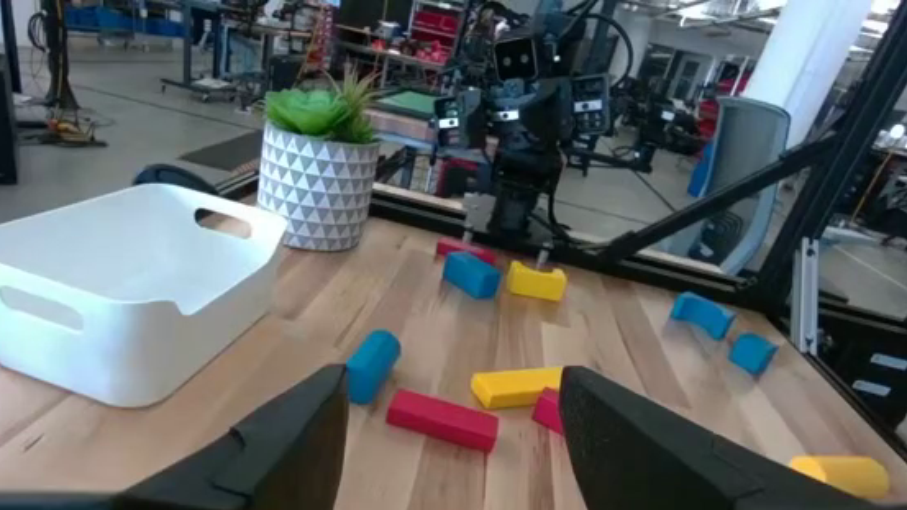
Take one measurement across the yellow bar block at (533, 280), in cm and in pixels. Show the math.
Real span ≈ 6.4 cm
Endpoints: (509, 276), (564, 287)
Span in the image = √((564 − 509)² + (287 − 276)²) = 56 px
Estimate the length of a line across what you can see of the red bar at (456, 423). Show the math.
Real span ≈ 7.5 cm
Endpoints: (391, 404), (496, 435)
Span in the image = √((496 − 391)² + (435 − 404)²) = 109 px
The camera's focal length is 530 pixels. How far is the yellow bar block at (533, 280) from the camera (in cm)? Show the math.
Depth = focal length × real span / span in the image = 530 × 6.4 / 56 = 60.6 cm
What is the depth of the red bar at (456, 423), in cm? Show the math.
Depth = focal length × real span / span in the image = 530 × 7.5 / 109 = 36.5 cm
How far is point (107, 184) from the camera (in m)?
3.106
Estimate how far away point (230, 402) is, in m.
0.358
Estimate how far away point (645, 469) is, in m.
0.076
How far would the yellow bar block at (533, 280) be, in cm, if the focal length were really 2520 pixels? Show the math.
Depth = focal length × real span / span in the image = 2520 × 6.4 / 56 = 288.0 cm
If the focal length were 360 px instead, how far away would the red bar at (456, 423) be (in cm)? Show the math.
Depth = focal length × real span / span in the image = 360 × 7.5 / 109 = 24.8 cm
